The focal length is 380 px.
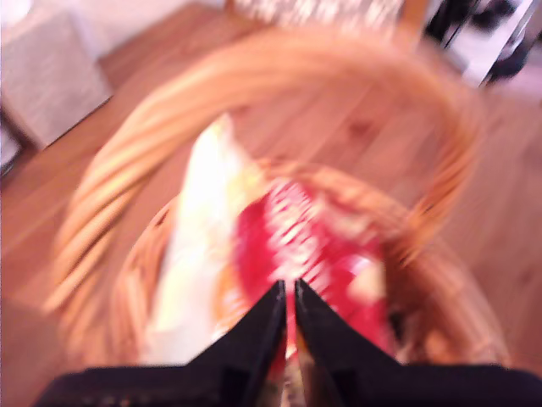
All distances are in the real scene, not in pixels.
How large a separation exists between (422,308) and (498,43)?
1181mm

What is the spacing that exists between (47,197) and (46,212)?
0.02m

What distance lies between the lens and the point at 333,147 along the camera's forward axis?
1.392 ft

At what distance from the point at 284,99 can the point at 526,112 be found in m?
0.28

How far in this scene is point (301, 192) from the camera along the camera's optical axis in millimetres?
211

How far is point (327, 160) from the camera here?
1.357ft

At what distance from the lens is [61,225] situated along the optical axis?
0.39m

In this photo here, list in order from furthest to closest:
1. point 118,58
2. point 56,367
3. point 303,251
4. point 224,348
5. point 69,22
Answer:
point 118,58, point 69,22, point 56,367, point 303,251, point 224,348

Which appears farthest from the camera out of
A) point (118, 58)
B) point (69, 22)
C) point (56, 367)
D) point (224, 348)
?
point (118, 58)

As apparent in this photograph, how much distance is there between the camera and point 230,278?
184 millimetres

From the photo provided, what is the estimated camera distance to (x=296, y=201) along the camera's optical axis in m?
0.21

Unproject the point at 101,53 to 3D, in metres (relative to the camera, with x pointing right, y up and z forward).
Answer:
(-0.253, 0.223, 0.556)

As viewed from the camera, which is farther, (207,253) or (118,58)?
(118,58)

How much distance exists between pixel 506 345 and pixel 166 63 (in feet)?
1.69

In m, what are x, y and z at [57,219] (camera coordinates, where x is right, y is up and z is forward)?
(-0.224, -0.011, 0.393)

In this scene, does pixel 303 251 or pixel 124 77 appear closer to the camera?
pixel 303 251

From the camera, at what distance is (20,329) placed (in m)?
0.33

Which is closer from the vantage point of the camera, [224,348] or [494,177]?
[224,348]

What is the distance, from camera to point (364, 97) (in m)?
0.47

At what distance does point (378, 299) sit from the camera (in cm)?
17.7

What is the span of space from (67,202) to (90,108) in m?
0.14

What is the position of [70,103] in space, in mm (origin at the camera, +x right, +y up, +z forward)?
(-243, 123, 454)

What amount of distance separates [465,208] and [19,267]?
1.399ft
